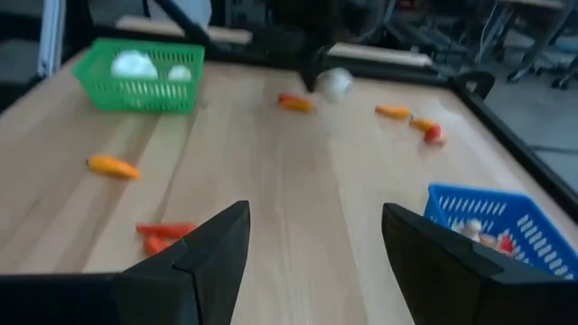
> Would a straight-line move of 20 inches from the gripper's fingertips be too short to reach the blue basket at column 508, row 213? True or false?
false
> On which side of the gripper does the white bulb at column 336, row 79 appear in the picture, right or left?
right
> The small orange pepper-shaped toy at column 103, row 163 is the target. Which way does the blue basket at column 508, row 213 have to move in the image to reach it, right or left?
left
> Image-space vertical direction needed to move the white bulb at column 336, row 79 onto the blue basket at column 508, row 213: up or down?
down
> To reach the small orange pepper-shaped toy at column 103, row 163 in this image, which way should the white bulb at column 336, row 79 go vertically?
down
